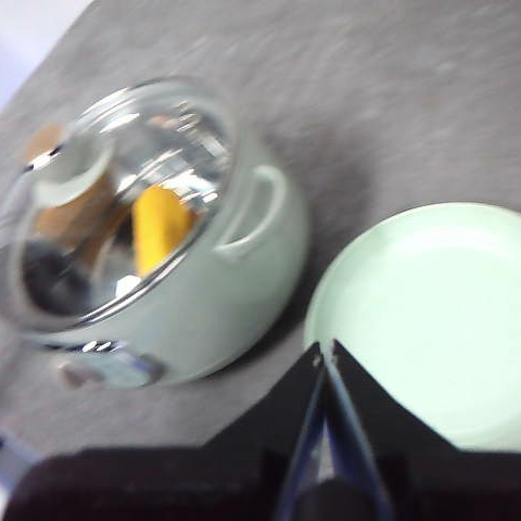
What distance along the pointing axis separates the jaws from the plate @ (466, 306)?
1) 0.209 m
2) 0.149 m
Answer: 1)
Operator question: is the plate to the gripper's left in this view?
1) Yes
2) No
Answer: 2)
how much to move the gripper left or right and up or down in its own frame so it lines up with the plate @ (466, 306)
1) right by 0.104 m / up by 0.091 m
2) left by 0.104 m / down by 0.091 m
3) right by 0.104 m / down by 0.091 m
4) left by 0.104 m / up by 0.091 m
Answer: 3)
